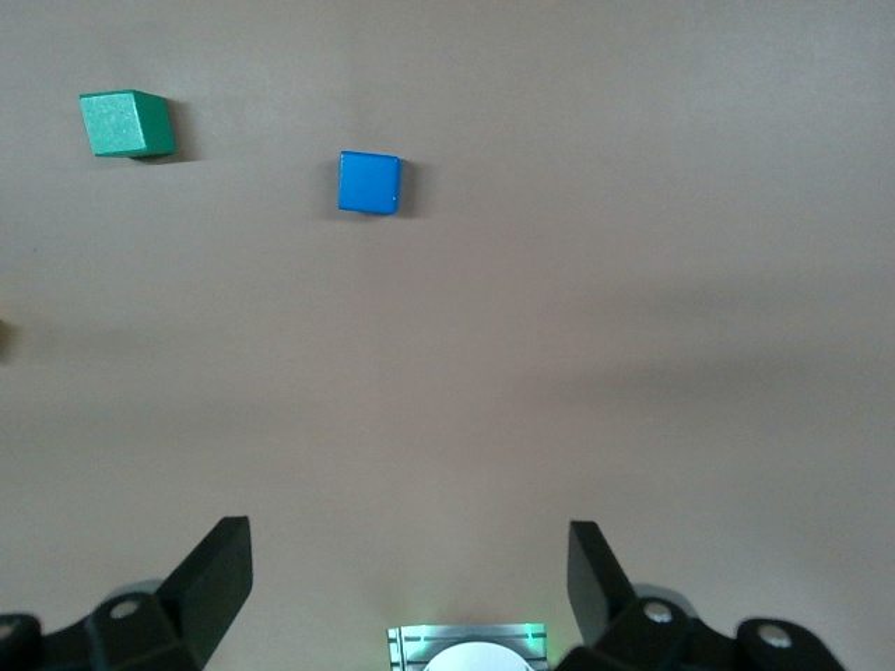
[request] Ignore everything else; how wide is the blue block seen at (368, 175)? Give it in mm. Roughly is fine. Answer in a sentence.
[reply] The real width of the blue block seen at (368, 175) is roughly 51 millimetres.
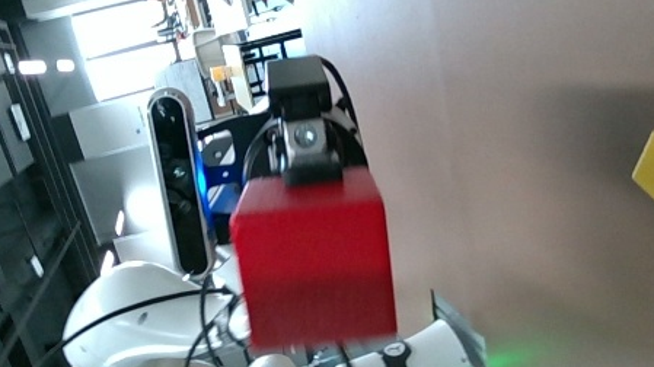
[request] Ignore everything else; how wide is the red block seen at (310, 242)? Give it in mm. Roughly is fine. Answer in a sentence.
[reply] The real width of the red block seen at (310, 242) is roughly 61 millimetres.
